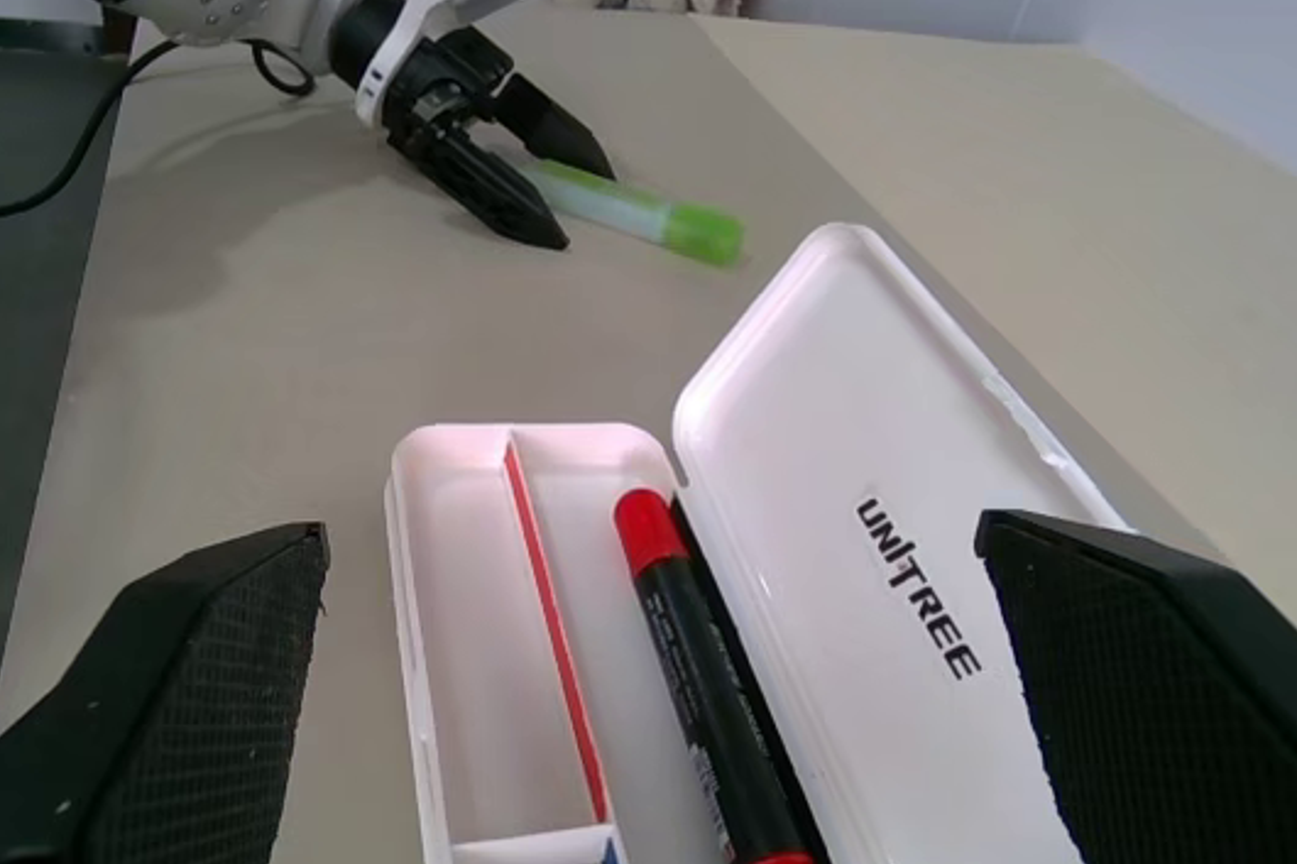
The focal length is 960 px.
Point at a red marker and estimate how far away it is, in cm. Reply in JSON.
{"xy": [757, 838], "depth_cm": 21.1}
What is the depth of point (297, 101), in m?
0.517
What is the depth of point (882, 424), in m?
0.251
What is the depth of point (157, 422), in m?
0.315
